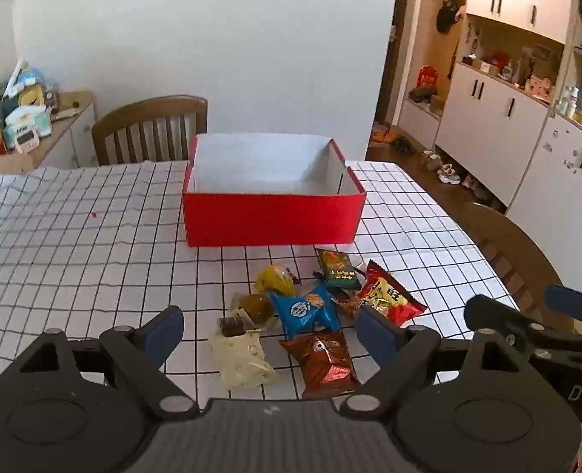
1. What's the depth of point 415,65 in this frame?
approx. 2.744 meters
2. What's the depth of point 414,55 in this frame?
approx. 2.671 meters
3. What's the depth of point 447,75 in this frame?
approx. 2.606 meters
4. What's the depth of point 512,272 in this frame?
approx. 0.634 meters
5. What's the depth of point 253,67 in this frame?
approx. 1.176 meters
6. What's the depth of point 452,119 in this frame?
approx. 2.341 meters
